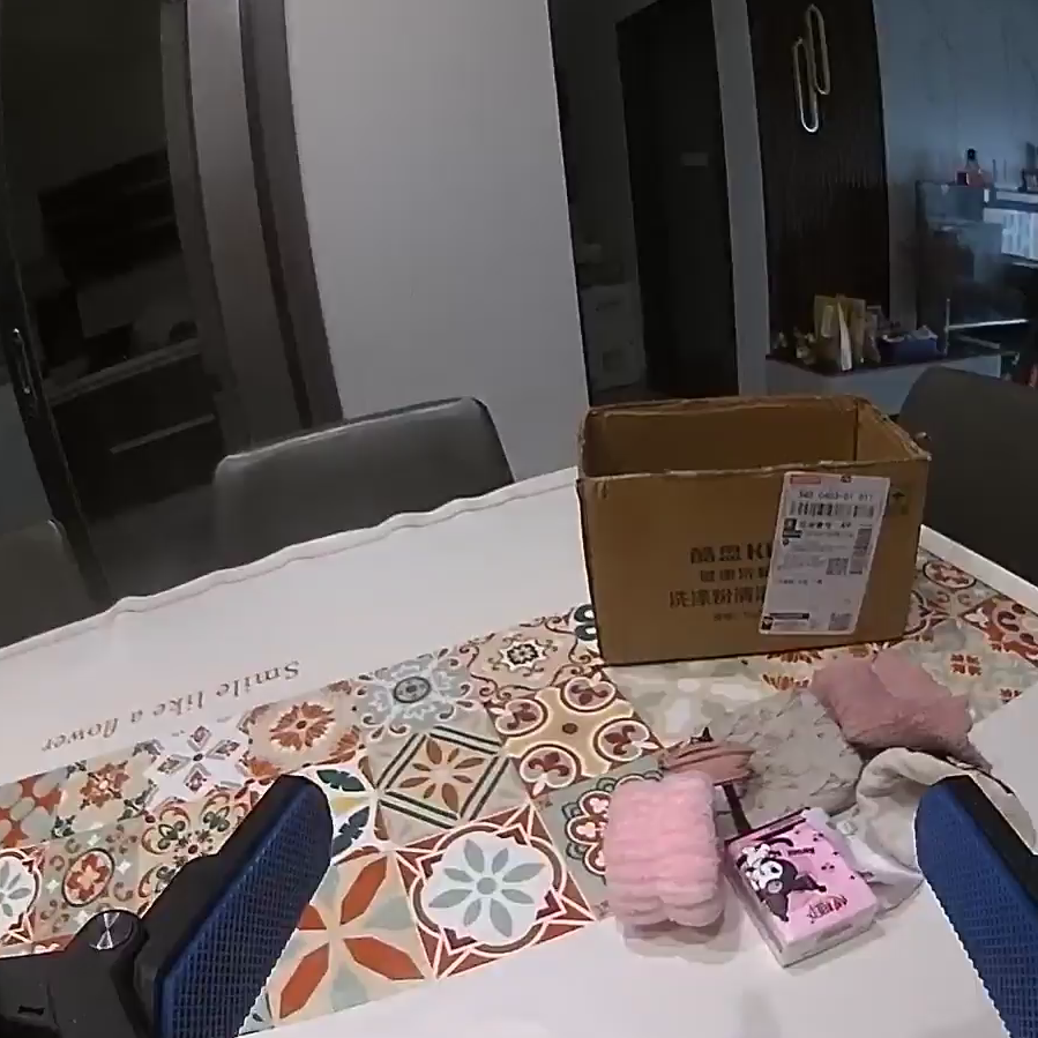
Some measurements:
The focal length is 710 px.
### Suppose a drawer is sized exactly for the cardboard box at column 679, row 479. Could the fluffy pink roll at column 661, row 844 go in it? Return JSON.
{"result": "yes"}

### Looking at a transparency of this image from its reverse side, is the cardboard box at column 679, row 479 to the right or left? Return JSON.
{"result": "left"}

### If the length of the cardboard box at column 679, row 479 is found by multiplying the length of the pink tissue pack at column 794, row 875 by some factor, would a factor smaller than 1 be wrong? Return JSON.
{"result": "yes"}

